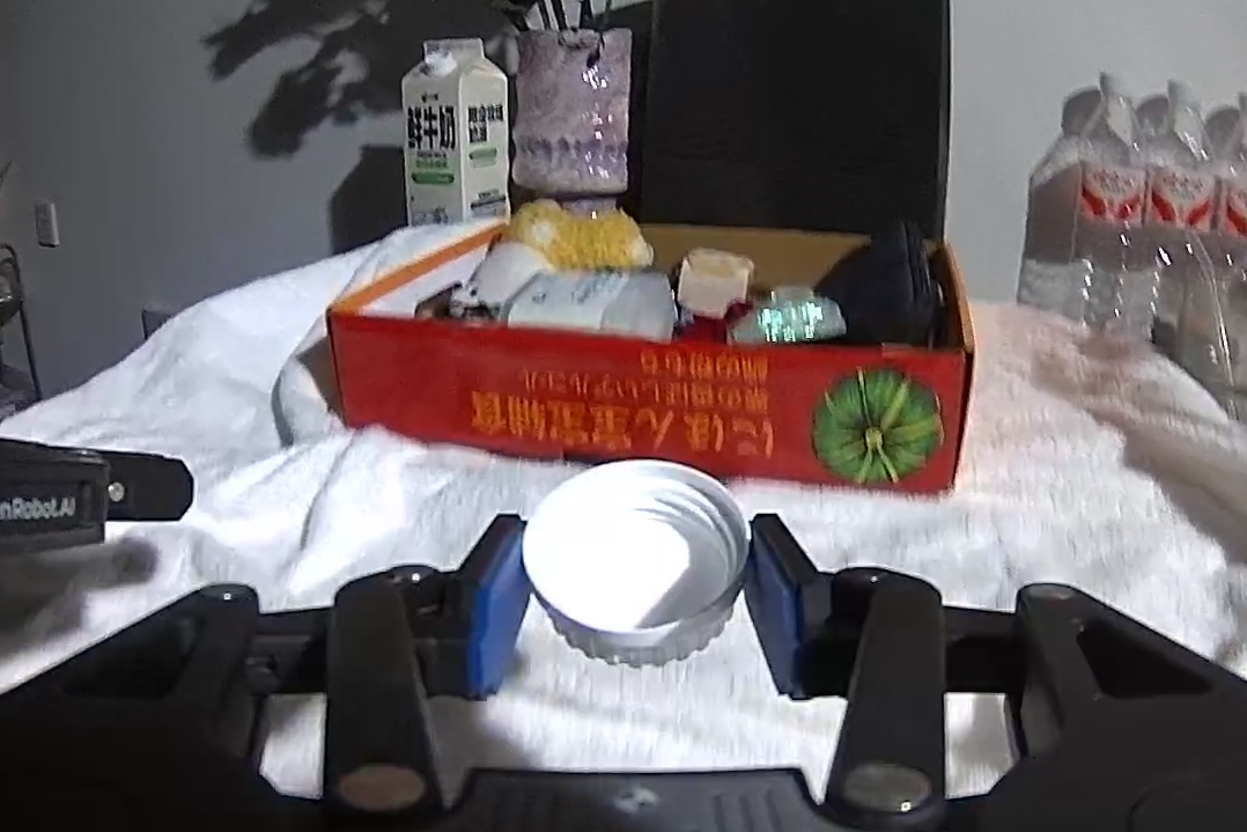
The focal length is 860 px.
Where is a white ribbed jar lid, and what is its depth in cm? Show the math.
Pixel: (632, 561)
Endpoints: (623, 663), (645, 460)
Apparent size = √((645 − 623)² + (663 − 460)²) = 204 px
True size ≈ 3.3 cm
Depth = focal length × true size / apparent size = 860 × 3.3 / 204 = 13.9 cm
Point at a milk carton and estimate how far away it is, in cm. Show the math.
Pixel: (456, 135)
Endpoints: (405, 133), (510, 131)
Apparent size = √((510 − 405)² + (133 − 131)²) = 105 px
True size ≈ 9.4 cm
Depth = focal length × true size / apparent size = 860 × 9.4 / 105 = 77.0 cm
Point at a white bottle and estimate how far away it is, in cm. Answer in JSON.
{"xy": [594, 297], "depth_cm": 45.6}
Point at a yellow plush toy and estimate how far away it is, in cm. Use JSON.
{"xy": [572, 233], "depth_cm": 55.1}
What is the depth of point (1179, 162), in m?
0.595
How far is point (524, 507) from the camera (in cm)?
34.1
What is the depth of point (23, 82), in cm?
133.7
